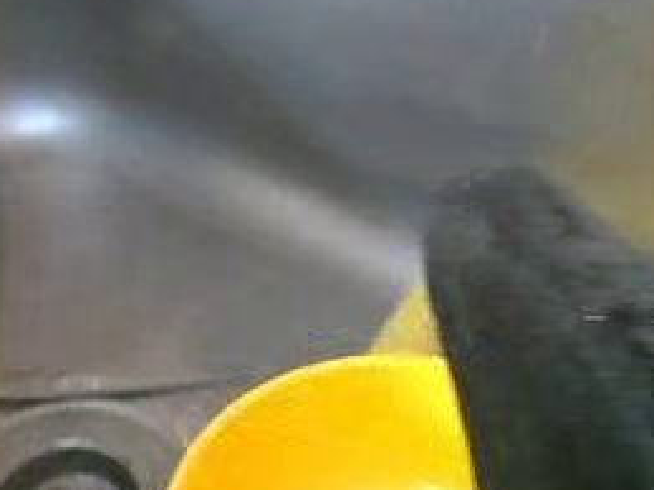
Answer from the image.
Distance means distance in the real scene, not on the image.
I'm wondering how far the point at 513,3 is from the point at 13,82. 235 mm
How far off is the point at 114,342 from whoever took this picture? 377 mm
distance camera the point at 61,64 419 mm
